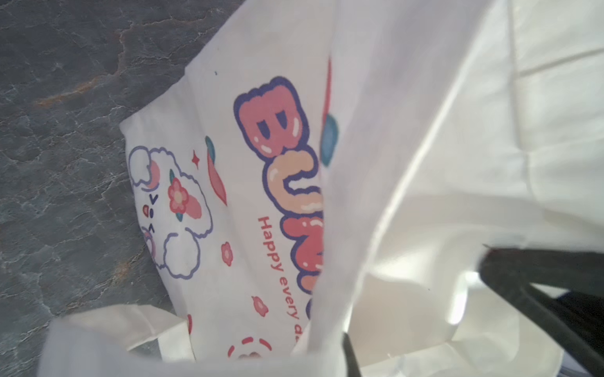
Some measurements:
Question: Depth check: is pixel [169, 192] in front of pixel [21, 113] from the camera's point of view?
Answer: yes

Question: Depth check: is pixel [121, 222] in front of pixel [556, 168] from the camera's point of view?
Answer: no

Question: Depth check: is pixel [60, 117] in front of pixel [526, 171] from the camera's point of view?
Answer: no

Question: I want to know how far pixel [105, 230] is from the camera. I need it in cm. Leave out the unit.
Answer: 28.7

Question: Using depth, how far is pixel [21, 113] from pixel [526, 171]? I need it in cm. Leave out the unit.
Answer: 38.9

